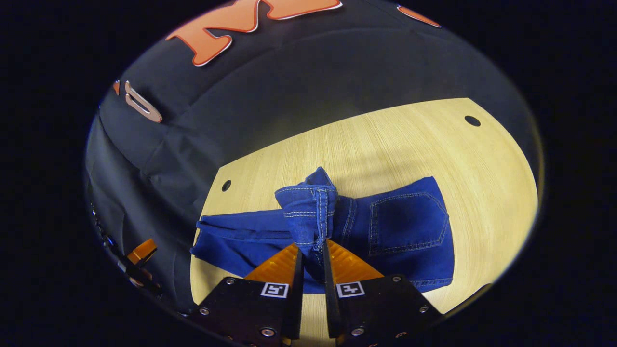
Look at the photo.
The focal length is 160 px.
What depth does the camera see the surface at (381, 254) at?
0.150m
The light wooden table at (376, 144) — depth?
0.304m
The surface at (428, 216) is how far from the camera?
0.154m
how much further back is the surface at (366, 83) compared to the surface at (394, 213)
0.090m
What distance separates the surface at (286, 178) from the camera?
0.360m
Estimate the true distance between the surface at (366, 83) and the light wooden table at (376, 144).
0.170m
